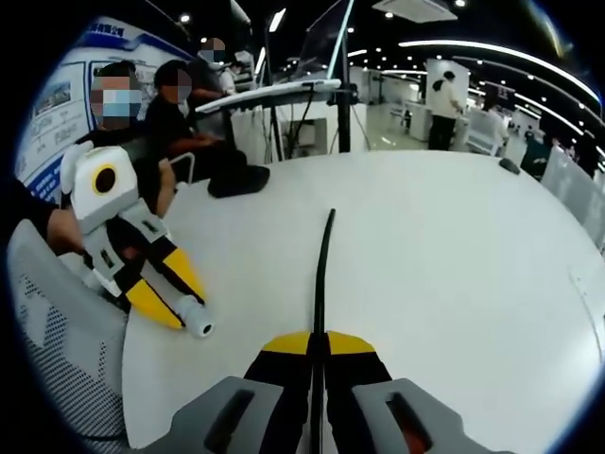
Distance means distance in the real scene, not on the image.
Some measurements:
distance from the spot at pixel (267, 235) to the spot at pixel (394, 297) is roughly 13 cm
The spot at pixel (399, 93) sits 379 cm from the camera.
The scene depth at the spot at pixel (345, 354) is 8 cm.
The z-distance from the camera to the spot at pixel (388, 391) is 4 cm.
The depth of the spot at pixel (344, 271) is 16 cm.
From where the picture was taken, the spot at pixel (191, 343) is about 11 cm away.
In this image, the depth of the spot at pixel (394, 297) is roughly 14 cm.
